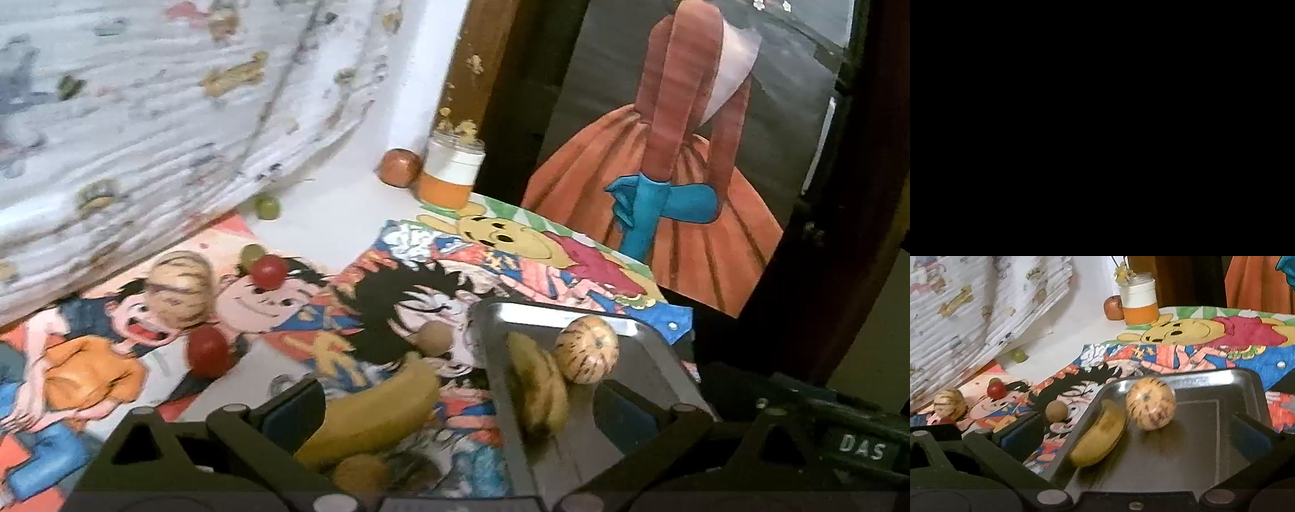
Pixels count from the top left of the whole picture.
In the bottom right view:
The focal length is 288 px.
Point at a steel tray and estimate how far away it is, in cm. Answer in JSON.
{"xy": [1233, 384], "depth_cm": 33.3}
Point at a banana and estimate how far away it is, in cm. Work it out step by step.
Location: (1101, 436)
Edges: (1088, 429), (1115, 446)
Size in the image = sqrt((1115 - 1088)**2 + (446 - 429)**2) = 32 px
Real size ~ 3.0 cm
Distance from the camera = focal length * real size / size in the image = 288 * 3.0 / 32 = 27.0 cm
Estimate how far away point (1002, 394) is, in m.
0.411
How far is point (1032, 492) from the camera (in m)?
0.054
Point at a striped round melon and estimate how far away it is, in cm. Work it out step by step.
Location: (1151, 403)
Edges: (1132, 385), (1170, 422)
Size in the image = sqrt((1170 - 1132)**2 + (422 - 385)**2) = 53 px
Real size ~ 5.4 cm
Distance from the camera = focal length * real size / size in the image = 288 * 5.4 / 53 = 29.3 cm
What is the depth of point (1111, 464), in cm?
25.5
